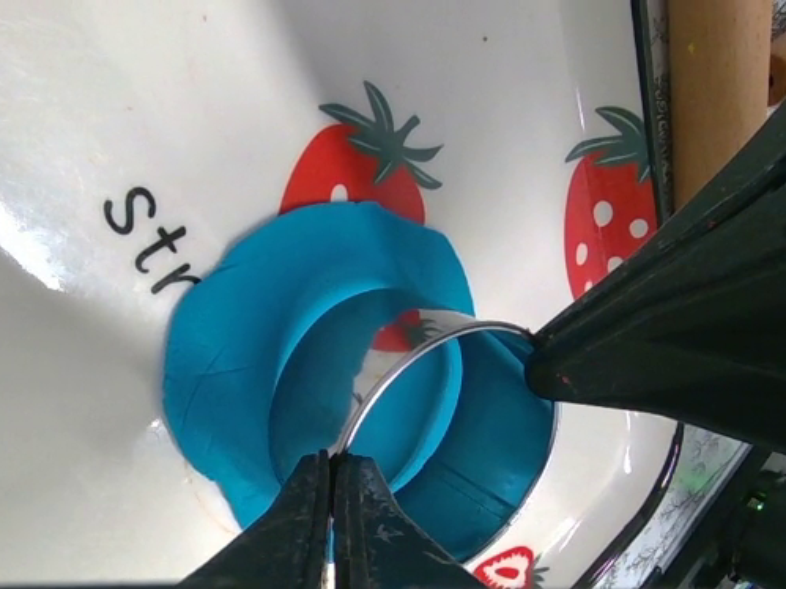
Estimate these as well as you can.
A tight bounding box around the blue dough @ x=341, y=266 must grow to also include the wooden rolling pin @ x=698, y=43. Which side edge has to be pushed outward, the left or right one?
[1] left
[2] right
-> [2]
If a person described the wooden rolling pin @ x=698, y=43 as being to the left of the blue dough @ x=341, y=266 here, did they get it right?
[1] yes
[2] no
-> [2]
